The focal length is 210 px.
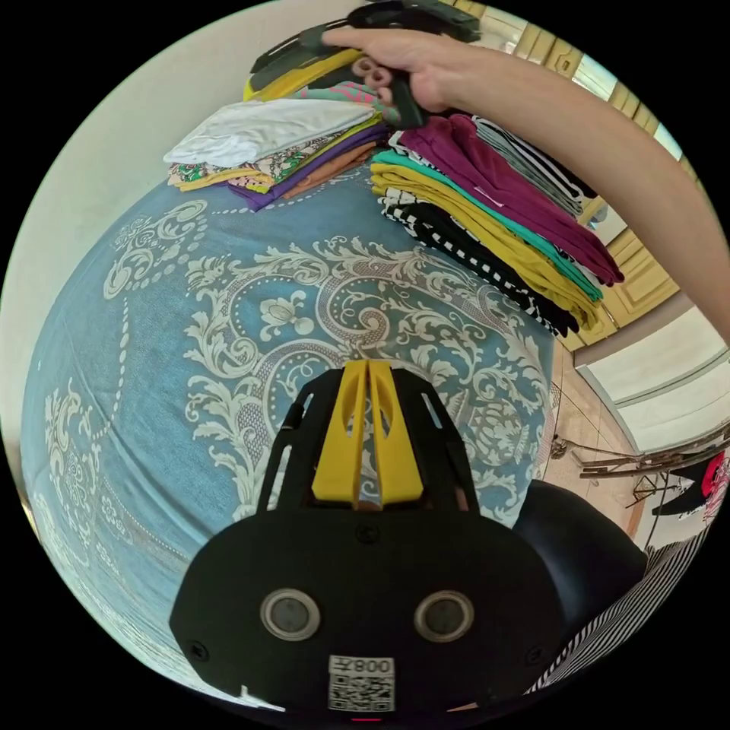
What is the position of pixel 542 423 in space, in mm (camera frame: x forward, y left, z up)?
(263, -275, -79)

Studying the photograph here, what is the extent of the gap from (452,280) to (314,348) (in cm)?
25.1

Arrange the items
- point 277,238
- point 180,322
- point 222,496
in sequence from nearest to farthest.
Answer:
point 222,496 < point 180,322 < point 277,238

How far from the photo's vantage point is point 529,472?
237mm

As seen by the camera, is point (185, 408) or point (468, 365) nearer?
point (185, 408)

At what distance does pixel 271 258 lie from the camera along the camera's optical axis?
279 millimetres

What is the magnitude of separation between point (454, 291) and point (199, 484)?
442 mm

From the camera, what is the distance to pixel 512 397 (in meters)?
0.270

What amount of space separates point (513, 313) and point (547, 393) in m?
0.150

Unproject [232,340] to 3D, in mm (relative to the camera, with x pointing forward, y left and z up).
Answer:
(235, 168, 40)

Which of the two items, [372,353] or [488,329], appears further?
[488,329]

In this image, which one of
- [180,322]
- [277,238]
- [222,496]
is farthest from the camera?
[277,238]

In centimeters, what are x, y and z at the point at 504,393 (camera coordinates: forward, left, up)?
(27.0, -19.7, -3.0)

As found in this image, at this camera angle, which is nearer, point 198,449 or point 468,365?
point 198,449

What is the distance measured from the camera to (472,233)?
0.938ft

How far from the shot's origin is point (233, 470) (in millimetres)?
195

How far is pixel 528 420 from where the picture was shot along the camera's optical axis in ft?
0.858

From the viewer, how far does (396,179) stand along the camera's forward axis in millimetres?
278

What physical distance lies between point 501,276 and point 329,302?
11.94 inches

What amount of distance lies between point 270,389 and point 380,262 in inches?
9.51

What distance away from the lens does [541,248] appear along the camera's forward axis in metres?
0.233

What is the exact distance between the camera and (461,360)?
27.6cm

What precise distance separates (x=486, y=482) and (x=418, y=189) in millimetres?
452
